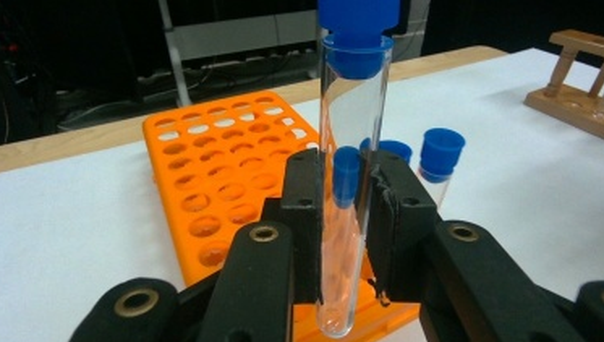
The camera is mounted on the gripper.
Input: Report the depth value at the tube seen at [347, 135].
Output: Around 0.067 meters
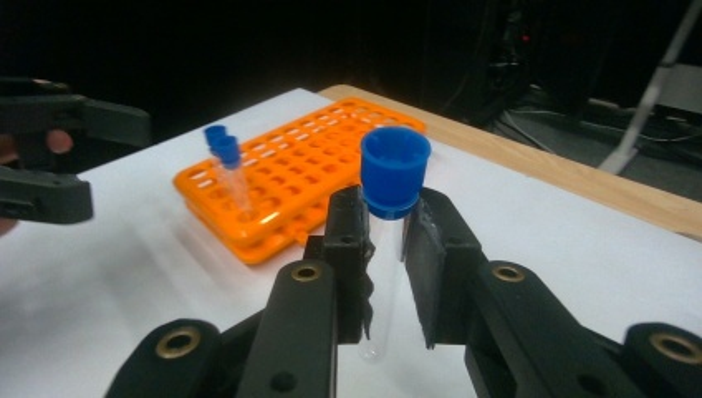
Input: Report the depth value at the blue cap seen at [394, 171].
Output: Around 0.071 meters
